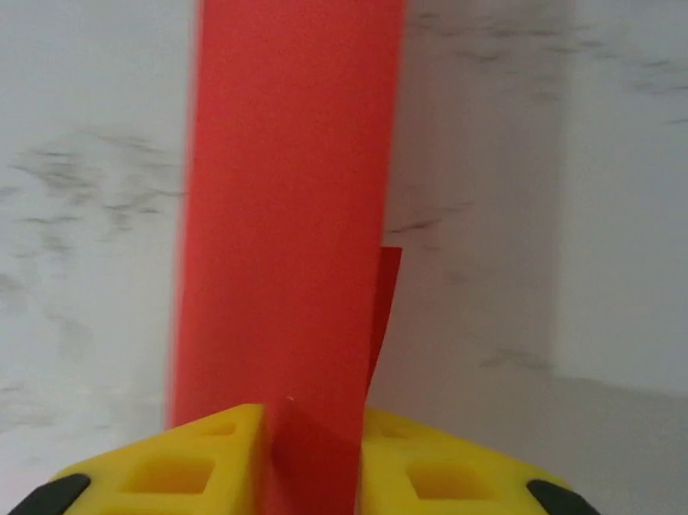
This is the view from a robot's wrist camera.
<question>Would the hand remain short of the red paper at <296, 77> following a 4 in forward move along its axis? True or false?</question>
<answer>false</answer>
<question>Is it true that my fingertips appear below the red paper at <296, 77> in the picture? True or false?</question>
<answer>true</answer>
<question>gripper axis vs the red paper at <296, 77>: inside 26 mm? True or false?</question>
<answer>false</answer>
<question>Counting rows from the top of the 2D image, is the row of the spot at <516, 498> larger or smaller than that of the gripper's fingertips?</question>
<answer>larger</answer>
